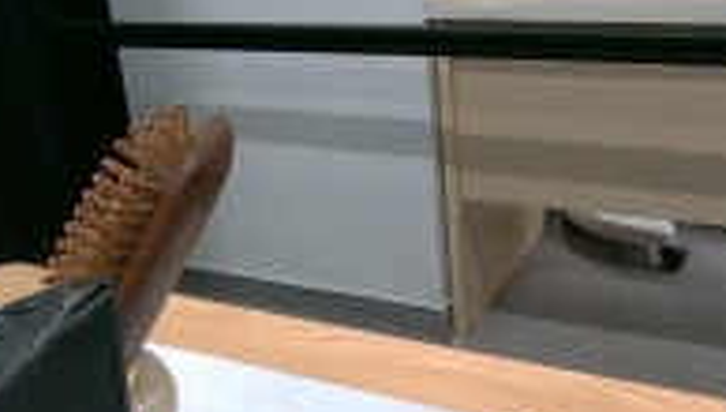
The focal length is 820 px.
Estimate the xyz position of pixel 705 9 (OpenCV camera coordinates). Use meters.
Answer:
(0.526, -0.301, 1.220)

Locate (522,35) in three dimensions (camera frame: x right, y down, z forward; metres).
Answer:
(0.219, -0.231, 1.109)

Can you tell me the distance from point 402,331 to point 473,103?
1.756ft

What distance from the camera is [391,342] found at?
0.590m

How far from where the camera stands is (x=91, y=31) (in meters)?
1.494

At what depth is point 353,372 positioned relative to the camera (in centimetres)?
55.5

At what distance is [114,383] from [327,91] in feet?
5.140

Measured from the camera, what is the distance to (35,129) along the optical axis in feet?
5.210

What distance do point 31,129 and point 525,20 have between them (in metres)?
0.931

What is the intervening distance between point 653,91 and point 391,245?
2.030ft

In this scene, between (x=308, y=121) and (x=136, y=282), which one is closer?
(x=136, y=282)

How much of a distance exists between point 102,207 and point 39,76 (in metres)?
1.390

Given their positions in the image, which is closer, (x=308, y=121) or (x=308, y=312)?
(x=308, y=121)

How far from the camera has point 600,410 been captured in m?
0.490

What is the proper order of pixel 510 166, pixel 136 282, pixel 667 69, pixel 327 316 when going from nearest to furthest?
pixel 136 282 < pixel 667 69 < pixel 510 166 < pixel 327 316

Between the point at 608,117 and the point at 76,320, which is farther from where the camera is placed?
the point at 608,117

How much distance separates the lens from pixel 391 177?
64.64 inches

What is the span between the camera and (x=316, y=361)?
0.573 metres

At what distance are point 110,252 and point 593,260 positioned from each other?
72.36 inches

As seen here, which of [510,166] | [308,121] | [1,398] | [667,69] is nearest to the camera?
[1,398]

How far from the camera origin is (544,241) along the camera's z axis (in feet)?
7.016

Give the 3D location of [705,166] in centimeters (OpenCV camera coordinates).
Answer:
(59.4, -6.8, 136.5)

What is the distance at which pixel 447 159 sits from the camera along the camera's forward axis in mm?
1590
